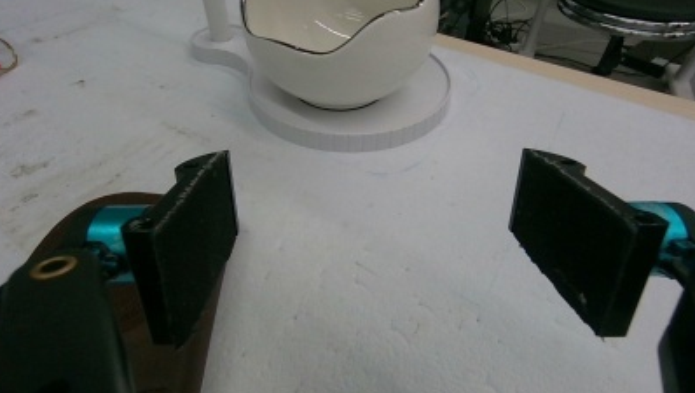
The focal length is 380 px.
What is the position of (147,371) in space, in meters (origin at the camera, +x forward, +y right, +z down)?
(0.138, -0.073, 0.064)

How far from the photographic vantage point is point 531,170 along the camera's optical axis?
0.336 feet

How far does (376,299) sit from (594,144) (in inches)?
8.26

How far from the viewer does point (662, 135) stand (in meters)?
0.288

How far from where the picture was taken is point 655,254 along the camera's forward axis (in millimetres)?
72

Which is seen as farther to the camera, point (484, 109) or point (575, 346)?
point (484, 109)

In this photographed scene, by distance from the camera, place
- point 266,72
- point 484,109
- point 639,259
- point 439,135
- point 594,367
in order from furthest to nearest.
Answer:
1. point 484,109
2. point 439,135
3. point 266,72
4. point 594,367
5. point 639,259

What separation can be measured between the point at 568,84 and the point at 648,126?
73 millimetres

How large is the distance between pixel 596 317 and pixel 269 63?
22.1cm

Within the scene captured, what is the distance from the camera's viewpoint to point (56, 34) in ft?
1.295

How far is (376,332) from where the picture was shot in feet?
0.578

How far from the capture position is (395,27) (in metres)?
0.218

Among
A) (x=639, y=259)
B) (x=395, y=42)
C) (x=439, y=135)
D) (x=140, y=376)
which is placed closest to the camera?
(x=639, y=259)

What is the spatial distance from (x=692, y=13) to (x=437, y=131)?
875mm

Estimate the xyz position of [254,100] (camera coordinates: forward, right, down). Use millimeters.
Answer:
(288, -71, -73)

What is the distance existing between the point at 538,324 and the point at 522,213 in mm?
101

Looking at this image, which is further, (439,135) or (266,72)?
(439,135)

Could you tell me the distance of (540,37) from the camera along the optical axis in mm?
1896

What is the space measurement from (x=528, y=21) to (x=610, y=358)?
2.133 meters

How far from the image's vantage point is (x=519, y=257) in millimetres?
207

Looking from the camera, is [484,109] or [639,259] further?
[484,109]

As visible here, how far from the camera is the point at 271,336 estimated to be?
17.4cm

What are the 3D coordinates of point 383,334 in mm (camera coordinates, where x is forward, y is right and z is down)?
(176, 16, 64)
